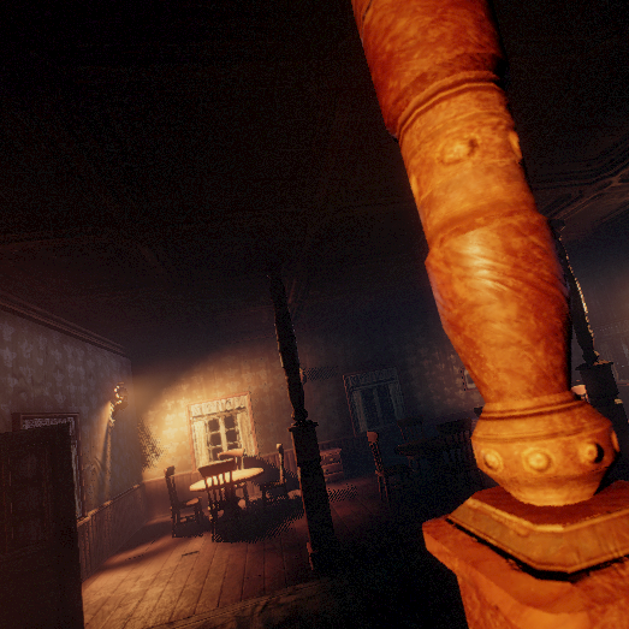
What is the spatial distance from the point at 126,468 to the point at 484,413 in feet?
29.7

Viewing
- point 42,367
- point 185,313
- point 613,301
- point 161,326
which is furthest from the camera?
point 613,301

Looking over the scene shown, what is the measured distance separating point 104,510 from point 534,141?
8174mm

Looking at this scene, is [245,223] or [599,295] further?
[599,295]

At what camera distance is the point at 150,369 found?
31.3 ft

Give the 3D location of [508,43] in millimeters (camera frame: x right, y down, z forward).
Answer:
(1280, -1779, 2579)

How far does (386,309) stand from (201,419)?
5540 millimetres

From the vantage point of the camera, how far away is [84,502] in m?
5.91

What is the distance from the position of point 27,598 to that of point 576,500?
5.09m

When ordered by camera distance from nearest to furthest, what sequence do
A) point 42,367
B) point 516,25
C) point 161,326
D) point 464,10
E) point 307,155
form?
point 464,10
point 516,25
point 307,155
point 42,367
point 161,326

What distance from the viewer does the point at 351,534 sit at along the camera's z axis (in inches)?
207

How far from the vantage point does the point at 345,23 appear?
7.39 feet

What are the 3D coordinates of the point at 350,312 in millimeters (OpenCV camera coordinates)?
(937, -42, 9900)

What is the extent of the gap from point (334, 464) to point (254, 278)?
203 inches

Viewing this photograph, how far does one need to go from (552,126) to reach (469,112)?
3776 mm

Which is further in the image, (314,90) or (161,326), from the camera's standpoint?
(161,326)

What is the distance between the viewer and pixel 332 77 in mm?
2602

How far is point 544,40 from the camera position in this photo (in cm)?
260

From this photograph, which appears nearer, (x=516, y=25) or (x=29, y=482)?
(x=516, y=25)

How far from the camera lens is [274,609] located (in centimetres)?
362

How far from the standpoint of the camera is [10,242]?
3847mm

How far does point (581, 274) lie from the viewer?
10.1 meters

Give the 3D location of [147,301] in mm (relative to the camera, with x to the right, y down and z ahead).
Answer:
(-2652, -196, 6228)
